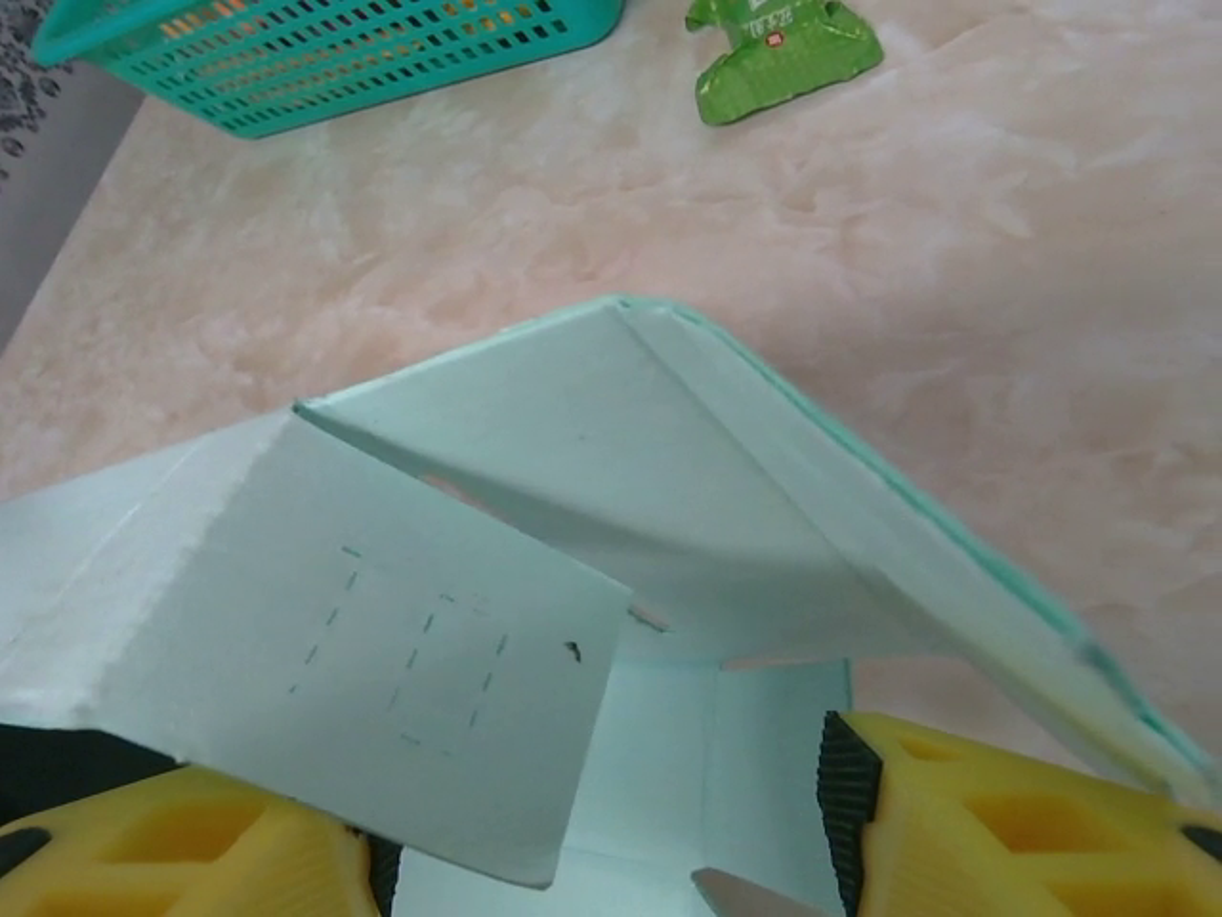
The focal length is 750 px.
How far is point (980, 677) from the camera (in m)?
0.19
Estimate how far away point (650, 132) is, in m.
0.32
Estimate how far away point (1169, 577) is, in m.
0.18
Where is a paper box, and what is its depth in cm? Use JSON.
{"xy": [363, 600], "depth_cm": 7.9}
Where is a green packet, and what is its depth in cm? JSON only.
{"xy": [795, 46], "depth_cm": 28.4}
